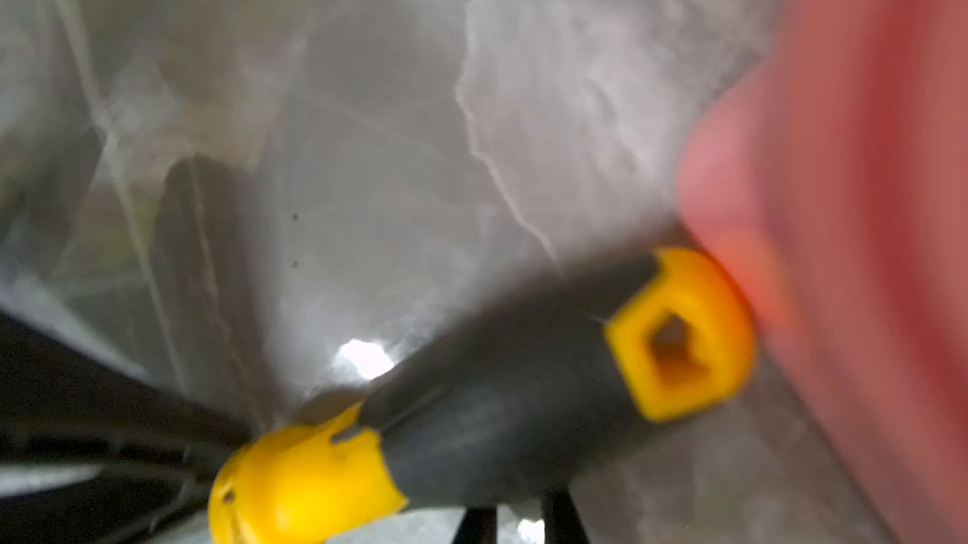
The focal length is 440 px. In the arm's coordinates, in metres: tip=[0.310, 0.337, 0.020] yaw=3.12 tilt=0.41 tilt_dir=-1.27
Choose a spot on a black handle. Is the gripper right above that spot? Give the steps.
Black handle: pixel (500, 404)
Spot straight below the gripper: (515, 483)
Gap right in the image ≈ 0.000 m
Gap up in the image ≈ 0.028 m
Image right, in the arm's axes = (cos(yaw), sin(yaw)) = (cos(3.12), sin(3.12)) = (-1.000, 0.022)
Image up, in the arm's axes = (-sin(yaw), cos(yaw)) = (-0.022, -1.000)
Move = gap right · image right + gap up · image up = 0.000 · (-1.000, 0.022) + 0.028 · (-0.022, -1.000) = (-0.001, -0.028) m
Target = tip + move = (0.310, 0.337) + (-0.001, -0.028) = (0.309, 0.309) m
Distance to move = √((-0.001)² + (-0.028)²) = 0.028 m
Lined up (within 0.02 m)? 0.028 ≥ 0.02, so no
